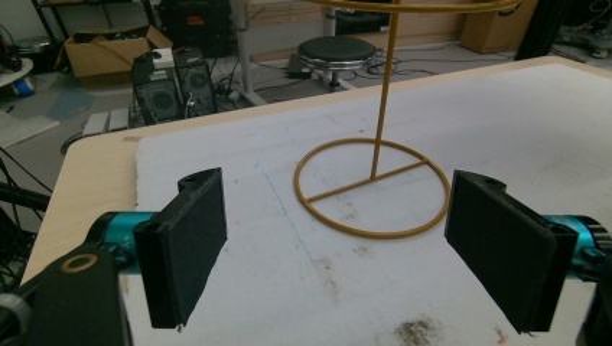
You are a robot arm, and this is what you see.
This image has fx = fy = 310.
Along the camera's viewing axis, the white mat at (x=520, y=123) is 43.4 cm out.
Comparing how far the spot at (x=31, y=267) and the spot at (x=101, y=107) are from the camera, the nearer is the spot at (x=31, y=267).
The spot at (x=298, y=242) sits 27.0 cm from the camera.
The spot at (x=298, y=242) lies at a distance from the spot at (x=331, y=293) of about 5.4 cm.
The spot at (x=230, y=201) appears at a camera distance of 31.4 cm.
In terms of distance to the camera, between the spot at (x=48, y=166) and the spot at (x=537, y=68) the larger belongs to the spot at (x=48, y=166).
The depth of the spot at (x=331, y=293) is 23.2 cm.
